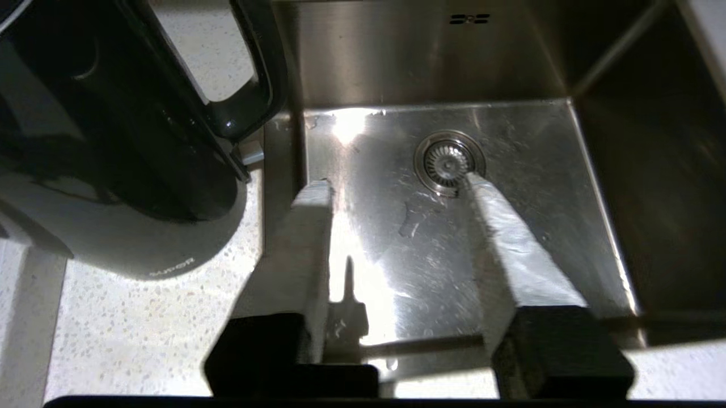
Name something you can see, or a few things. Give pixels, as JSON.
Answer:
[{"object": "electric kettle", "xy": [107, 131]}]

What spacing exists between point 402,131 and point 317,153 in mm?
143

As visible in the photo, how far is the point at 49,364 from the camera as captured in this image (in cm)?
27.0

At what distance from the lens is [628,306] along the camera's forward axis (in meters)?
0.525

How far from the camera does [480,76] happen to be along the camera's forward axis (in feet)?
1.788

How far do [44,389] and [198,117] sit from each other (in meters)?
0.231

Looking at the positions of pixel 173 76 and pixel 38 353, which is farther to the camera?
pixel 38 353

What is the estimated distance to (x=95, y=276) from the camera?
29.0 centimetres

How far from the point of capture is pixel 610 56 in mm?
516

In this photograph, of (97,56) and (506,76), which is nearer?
(97,56)

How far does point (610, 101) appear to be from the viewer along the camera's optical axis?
536mm

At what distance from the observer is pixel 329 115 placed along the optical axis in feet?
1.937

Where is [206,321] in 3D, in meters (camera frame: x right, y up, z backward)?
(-0.121, -0.085, -0.284)

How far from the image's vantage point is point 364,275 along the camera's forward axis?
53.3 centimetres

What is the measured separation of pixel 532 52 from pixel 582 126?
0.572 ft

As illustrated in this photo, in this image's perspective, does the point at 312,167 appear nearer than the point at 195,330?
No

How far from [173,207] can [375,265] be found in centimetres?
35.0

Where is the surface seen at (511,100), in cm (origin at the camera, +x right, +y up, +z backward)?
(24.8, 18.5, -60.9)
